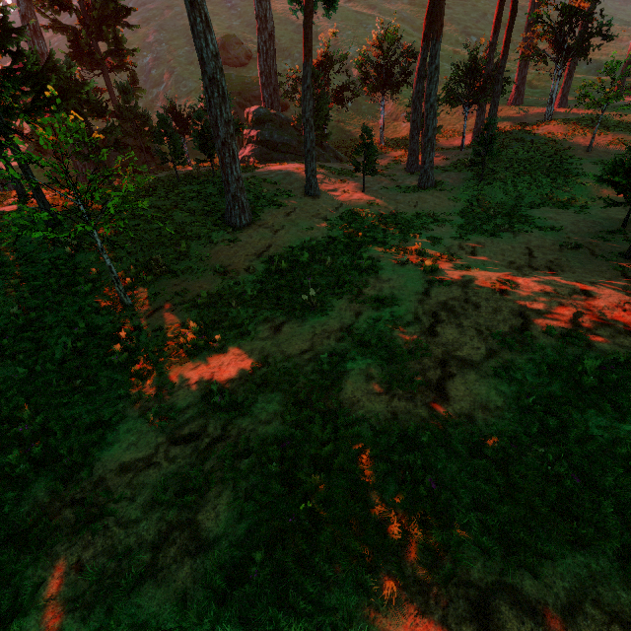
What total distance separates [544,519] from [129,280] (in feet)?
41.4

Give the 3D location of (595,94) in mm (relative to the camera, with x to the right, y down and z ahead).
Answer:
(29983, -23744, 33844)

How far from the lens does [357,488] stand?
15.7 ft

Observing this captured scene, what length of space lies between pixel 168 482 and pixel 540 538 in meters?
5.57

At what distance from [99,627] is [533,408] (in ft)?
23.2

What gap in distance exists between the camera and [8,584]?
14.4 feet

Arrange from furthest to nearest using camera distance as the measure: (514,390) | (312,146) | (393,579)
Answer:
(312,146) > (514,390) > (393,579)

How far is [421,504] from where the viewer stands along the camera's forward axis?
177 inches

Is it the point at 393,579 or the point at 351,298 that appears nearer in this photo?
the point at 393,579

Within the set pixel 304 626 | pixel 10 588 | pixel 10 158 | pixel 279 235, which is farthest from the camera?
pixel 279 235

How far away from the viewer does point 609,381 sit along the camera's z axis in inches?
228

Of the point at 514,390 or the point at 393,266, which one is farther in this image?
the point at 393,266

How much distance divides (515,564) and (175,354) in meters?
8.22

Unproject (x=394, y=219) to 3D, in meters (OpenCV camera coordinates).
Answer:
(4.20, -5.08, 16.69)

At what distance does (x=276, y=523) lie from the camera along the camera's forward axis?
4543mm

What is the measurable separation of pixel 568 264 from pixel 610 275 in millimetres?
1291

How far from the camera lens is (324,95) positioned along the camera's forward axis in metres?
22.7

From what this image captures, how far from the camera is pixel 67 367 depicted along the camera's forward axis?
8430 millimetres

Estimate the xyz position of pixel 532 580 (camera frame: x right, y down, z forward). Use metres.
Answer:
(2.56, 3.12, 3.71)

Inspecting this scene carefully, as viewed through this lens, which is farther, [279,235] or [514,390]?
[279,235]

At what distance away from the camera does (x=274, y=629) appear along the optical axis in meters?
3.62

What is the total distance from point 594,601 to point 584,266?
11250 millimetres

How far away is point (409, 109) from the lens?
36531 millimetres
